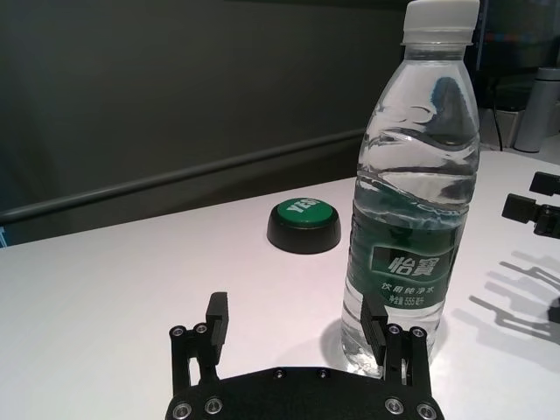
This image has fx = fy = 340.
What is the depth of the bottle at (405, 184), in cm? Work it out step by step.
Real span ≈ 6.2 cm
Edge pixels: (357, 176), (470, 196)
Span in pixels = √((470 - 357)² + (196 - 176)²) = 115 px
Depth = focal length · real span / span in pixels = 340 · 6.2 / 115 = 18.3 cm
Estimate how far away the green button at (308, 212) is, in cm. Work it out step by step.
Real span ≈ 6.2 cm
Edge pixels: (278, 212), (332, 212)
Span in pixels = 332 - 278 = 54 px
Depth = focal length · real span / span in pixels = 340 · 6.2 / 54 = 39.0 cm
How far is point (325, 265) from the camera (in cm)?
35.5
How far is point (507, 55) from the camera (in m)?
0.81
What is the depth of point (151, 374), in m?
0.24
